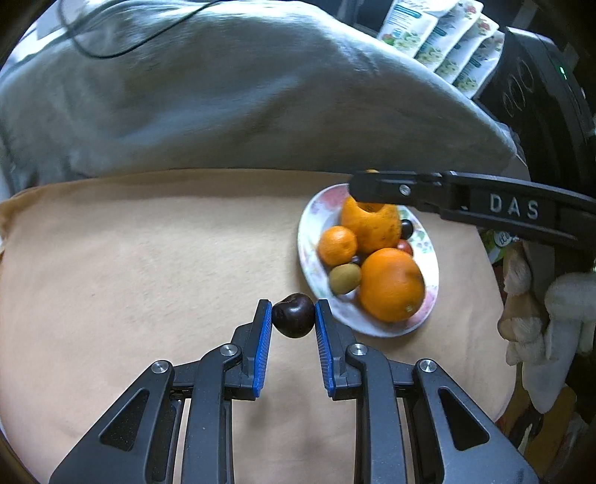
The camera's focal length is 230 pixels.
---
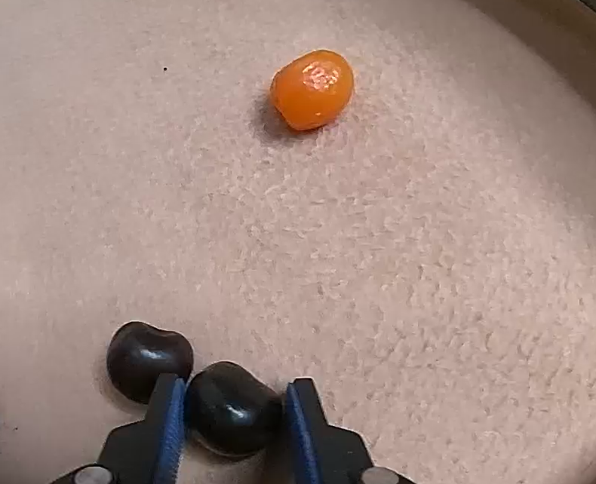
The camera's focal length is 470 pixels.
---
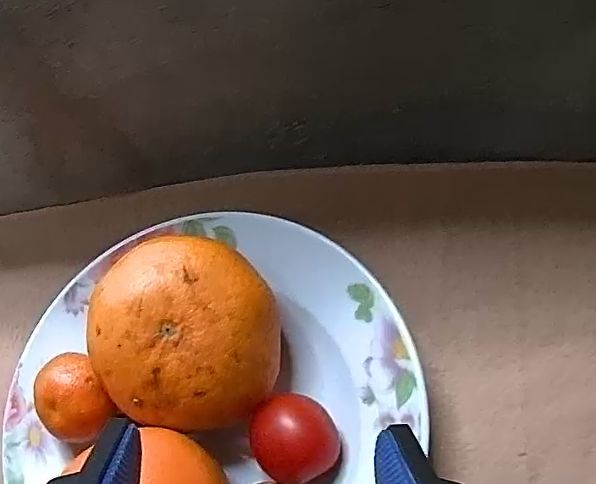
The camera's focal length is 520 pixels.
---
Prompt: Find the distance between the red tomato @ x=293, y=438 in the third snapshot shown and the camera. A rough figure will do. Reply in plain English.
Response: Around 166 millimeters.

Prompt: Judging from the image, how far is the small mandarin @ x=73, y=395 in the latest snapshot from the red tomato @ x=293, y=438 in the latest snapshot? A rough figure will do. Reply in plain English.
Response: roughly 87 millimeters

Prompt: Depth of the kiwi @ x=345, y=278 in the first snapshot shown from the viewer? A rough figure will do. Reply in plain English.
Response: Close to 193 millimeters.

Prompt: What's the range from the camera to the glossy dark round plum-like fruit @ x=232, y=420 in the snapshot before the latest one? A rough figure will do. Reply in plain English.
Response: About 107 millimeters.

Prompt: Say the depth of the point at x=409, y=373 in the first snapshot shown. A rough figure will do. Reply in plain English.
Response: I'd say 65 millimeters.

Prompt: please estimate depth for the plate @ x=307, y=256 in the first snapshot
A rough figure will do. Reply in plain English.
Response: The plate @ x=307, y=256 in the first snapshot sits about 204 millimeters away.

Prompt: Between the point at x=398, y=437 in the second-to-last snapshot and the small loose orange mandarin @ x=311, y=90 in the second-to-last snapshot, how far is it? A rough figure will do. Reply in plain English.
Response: Around 104 millimeters, point to point.

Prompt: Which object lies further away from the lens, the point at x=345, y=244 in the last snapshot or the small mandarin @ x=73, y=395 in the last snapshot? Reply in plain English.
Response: That's the point at x=345, y=244 in the last snapshot.

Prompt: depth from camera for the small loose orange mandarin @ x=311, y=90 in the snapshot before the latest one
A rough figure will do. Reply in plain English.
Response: Roughly 139 millimeters.

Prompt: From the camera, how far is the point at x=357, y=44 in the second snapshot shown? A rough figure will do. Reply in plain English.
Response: Its depth is about 161 millimeters.

